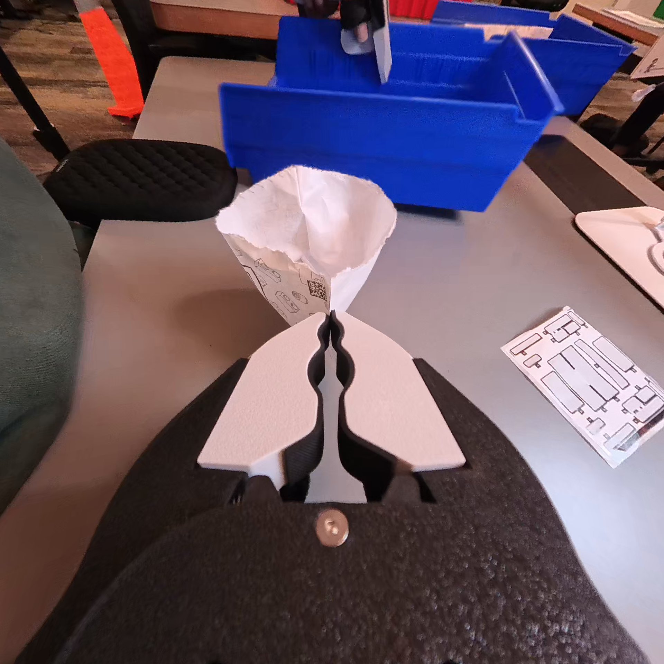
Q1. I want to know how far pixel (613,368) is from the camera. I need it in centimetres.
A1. 23.4

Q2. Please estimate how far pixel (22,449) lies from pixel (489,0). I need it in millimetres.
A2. 6930

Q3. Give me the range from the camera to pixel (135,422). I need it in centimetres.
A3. 18.3

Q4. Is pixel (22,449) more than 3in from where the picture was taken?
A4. Yes

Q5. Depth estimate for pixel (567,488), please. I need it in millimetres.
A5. 187

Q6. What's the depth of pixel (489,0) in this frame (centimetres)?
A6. 417.7

